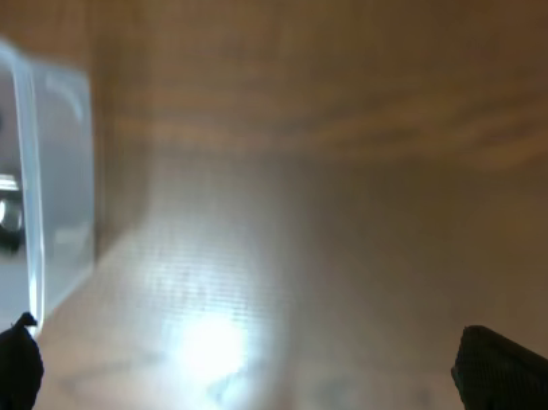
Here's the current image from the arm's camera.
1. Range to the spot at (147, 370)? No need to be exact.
About 38 centimeters.
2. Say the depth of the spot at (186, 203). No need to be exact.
Its depth is about 34 centimeters.
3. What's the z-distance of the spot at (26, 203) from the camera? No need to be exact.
The spot at (26, 203) sits about 24 centimeters away.
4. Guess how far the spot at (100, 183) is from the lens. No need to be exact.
The spot at (100, 183) sits about 34 centimeters away.
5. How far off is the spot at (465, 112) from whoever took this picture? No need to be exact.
About 30 centimeters.
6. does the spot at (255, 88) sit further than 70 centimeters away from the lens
nope
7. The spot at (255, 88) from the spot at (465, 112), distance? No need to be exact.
They're about 14 centimeters apart.
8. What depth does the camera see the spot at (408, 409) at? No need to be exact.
About 36 centimeters from the camera.
